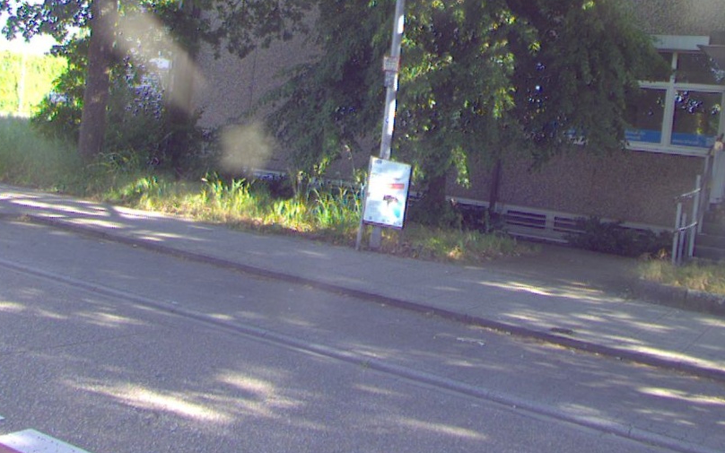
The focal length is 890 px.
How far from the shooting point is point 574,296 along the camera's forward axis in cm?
1041

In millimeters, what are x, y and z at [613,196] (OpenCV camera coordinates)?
(5481, -630, 19471)

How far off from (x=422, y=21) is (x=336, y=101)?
2.07 meters

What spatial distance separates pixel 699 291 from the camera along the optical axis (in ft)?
33.9

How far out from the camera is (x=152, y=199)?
14.1 meters

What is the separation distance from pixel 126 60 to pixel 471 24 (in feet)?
39.0

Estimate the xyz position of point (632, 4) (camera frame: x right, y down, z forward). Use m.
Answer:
(5.87, -4.67, 19.10)

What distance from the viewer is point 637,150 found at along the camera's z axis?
1914cm

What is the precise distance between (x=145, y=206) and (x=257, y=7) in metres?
9.21

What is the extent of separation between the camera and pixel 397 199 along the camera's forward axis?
12.2m

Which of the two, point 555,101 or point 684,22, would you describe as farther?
point 684,22

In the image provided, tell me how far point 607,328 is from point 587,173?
11.3m

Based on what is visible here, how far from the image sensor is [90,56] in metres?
19.8

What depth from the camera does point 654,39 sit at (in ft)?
52.4

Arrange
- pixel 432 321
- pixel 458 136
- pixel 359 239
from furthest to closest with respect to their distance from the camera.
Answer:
pixel 458 136 > pixel 359 239 > pixel 432 321

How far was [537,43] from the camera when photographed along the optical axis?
1375 centimetres

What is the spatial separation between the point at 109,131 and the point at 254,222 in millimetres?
6873

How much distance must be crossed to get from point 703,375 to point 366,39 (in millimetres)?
8184

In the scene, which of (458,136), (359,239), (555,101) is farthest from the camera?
(555,101)

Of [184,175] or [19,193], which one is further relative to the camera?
[184,175]

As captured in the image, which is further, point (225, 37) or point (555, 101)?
point (225, 37)

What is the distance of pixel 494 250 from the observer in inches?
543

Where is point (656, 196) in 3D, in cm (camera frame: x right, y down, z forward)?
(626, -62, 1900)
